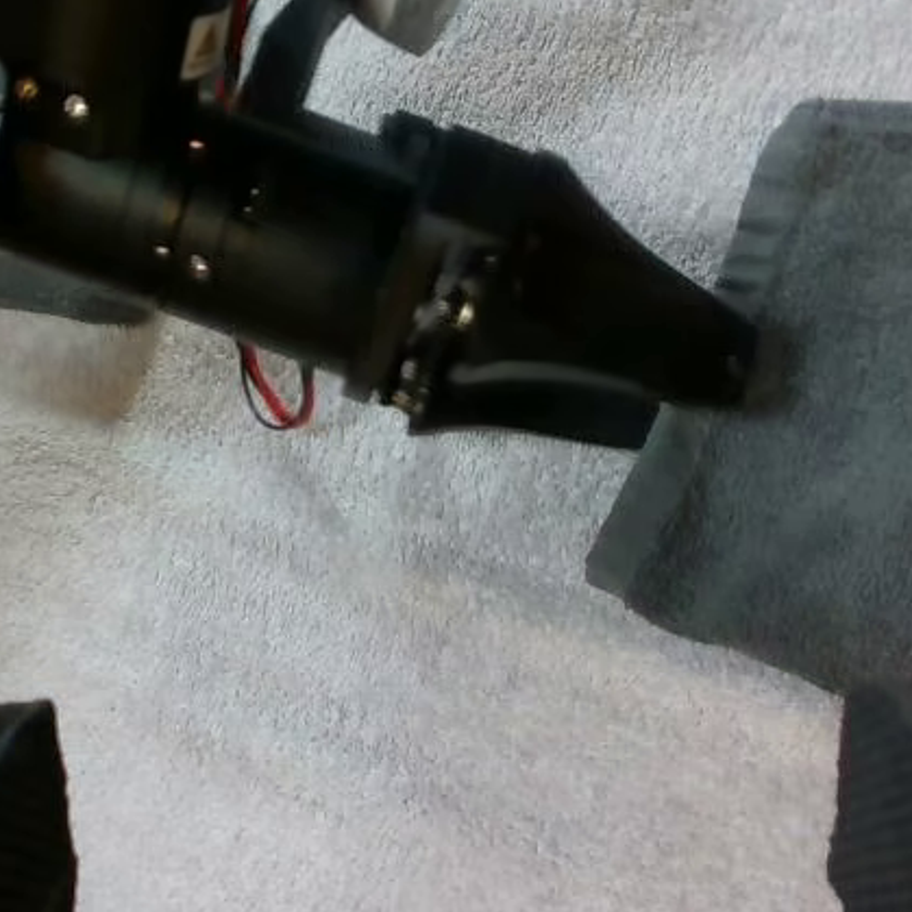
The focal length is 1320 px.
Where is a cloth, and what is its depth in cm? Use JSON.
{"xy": [854, 530], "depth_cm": 35.5}
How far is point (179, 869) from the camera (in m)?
0.454
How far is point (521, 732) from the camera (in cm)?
39.8
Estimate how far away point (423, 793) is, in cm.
41.1
